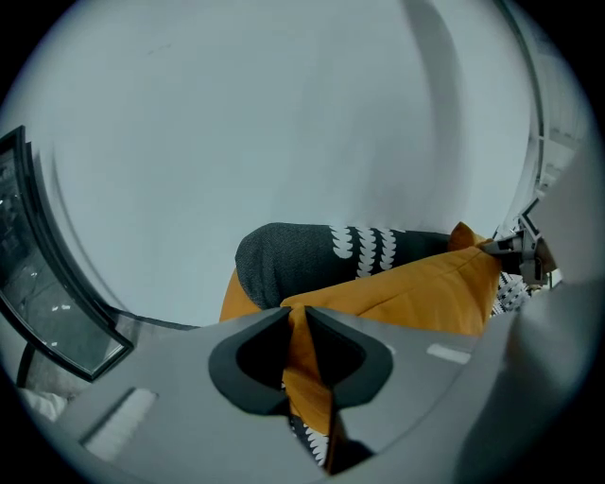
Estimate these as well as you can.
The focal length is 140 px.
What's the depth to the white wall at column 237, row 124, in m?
Its depth is about 0.20m.
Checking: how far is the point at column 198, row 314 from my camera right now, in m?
About 0.40m from the camera.
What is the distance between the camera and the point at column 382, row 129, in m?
I'd say 0.23m.
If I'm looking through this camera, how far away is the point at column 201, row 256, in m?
0.32m from the camera.
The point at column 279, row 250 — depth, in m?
It's about 0.28m away.
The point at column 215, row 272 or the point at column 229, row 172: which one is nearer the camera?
I'd say the point at column 229, row 172.
